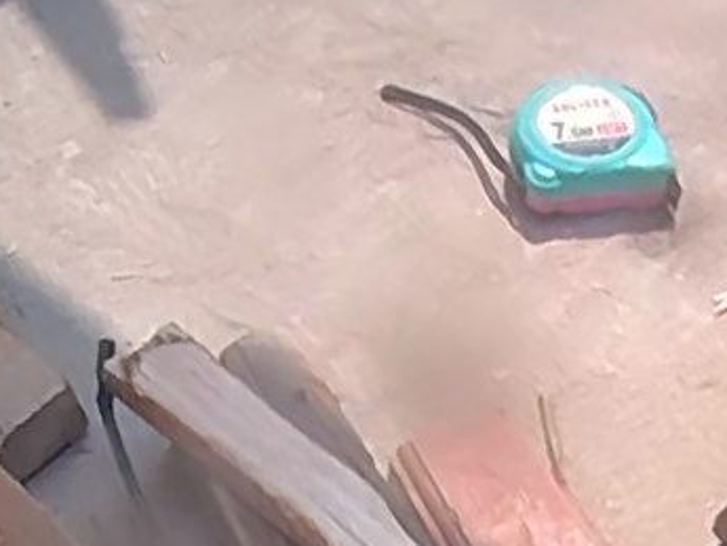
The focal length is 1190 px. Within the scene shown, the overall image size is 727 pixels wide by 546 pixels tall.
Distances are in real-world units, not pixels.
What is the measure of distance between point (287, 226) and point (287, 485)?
0.224 m

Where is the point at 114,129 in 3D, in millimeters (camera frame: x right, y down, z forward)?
(-151, -87, 713)

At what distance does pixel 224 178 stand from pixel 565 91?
0.646 ft

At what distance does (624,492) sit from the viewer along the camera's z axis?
20.66 inches

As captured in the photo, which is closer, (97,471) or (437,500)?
(437,500)

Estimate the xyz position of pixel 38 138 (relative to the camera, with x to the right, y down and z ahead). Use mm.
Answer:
(-197, -82, 709)

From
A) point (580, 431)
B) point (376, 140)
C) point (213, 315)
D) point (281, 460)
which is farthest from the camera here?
point (376, 140)

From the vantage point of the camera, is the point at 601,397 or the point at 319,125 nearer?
the point at 601,397

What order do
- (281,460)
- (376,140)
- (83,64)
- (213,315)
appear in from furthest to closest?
(83,64) > (376,140) > (213,315) > (281,460)

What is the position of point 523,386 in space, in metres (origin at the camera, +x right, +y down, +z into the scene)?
(0.075, 0.054, 0.569)

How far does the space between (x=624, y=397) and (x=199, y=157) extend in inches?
11.13

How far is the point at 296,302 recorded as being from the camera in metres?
0.612

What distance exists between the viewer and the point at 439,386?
0.573 meters

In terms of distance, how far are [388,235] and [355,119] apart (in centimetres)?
9.5

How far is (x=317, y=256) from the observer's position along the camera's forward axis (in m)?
0.633

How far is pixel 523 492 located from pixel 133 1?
473 millimetres

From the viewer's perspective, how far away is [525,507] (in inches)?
18.90

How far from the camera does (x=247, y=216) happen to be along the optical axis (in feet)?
2.145

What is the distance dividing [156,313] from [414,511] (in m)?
0.191

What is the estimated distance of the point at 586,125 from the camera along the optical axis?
2.064 feet

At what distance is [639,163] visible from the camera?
0.611 metres

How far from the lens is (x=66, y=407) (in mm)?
538

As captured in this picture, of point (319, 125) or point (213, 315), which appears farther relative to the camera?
point (319, 125)
